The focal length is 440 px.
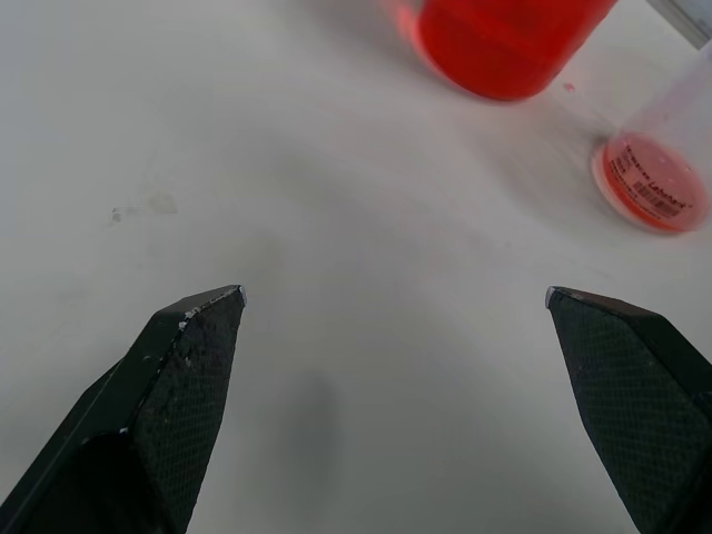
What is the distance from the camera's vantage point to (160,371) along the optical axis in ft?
0.204

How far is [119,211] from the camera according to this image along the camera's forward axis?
5.79 inches

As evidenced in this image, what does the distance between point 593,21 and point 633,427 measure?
0.206 m

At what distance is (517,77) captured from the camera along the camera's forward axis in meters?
0.220

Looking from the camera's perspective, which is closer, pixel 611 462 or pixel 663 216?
pixel 611 462

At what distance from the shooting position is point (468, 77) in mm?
224

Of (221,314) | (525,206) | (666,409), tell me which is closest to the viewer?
(666,409)

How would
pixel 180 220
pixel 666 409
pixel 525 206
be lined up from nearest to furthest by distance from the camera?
pixel 666 409, pixel 180 220, pixel 525 206

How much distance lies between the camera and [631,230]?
0.727ft

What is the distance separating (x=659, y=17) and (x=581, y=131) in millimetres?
181

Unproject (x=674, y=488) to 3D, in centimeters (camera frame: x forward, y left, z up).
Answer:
(6.1, -4.5, -3.0)

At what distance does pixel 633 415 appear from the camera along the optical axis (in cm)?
7.0

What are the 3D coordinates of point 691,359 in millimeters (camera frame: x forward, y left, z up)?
(64, -50, -13)

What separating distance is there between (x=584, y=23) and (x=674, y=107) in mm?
56

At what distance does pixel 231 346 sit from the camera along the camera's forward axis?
92 mm

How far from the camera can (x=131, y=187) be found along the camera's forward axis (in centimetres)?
15.2

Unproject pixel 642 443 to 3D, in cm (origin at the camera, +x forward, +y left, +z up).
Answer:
(6.8, -4.5, -2.7)

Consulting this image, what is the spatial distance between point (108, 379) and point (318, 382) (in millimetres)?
74

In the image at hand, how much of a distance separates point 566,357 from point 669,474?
0.110ft

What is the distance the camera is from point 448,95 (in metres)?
0.227

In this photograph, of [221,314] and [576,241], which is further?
[576,241]

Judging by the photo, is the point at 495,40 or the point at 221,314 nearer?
the point at 221,314
